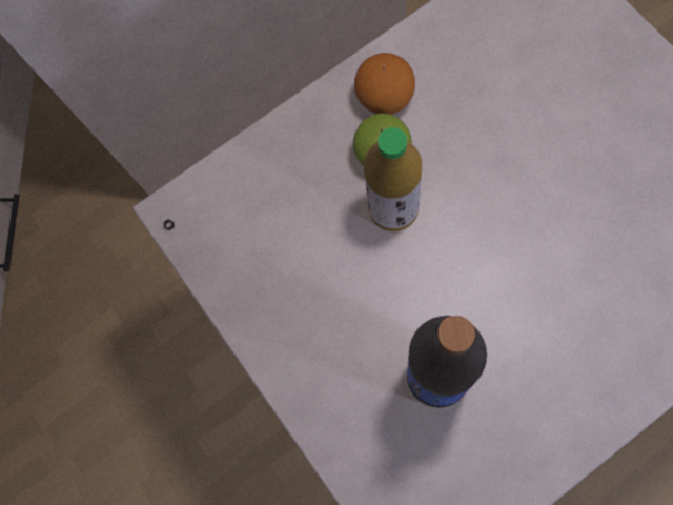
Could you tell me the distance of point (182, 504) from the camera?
1535 millimetres

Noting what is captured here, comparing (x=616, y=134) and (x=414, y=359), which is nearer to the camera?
(x=414, y=359)

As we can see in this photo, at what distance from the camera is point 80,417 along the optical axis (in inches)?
63.09

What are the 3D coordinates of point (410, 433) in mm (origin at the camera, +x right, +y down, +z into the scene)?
(88, 216, 881)

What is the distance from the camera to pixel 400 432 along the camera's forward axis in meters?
0.88

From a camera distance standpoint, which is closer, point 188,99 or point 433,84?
point 433,84

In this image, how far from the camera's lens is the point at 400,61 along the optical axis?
0.94m

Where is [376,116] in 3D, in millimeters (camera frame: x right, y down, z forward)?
(51, -171, 932)

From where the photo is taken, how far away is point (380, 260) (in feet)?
3.10

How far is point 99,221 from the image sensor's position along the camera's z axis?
1725mm

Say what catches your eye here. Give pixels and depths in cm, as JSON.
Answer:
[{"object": "bottle", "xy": [445, 360], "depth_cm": 66.1}]

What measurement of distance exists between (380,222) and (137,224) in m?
0.94

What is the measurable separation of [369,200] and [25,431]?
1.10 m

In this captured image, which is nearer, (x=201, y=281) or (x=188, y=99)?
(x=201, y=281)

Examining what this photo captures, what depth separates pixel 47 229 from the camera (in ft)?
5.67

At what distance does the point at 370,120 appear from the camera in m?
0.93

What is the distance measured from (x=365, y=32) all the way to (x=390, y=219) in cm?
92.0

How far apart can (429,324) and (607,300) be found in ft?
1.02
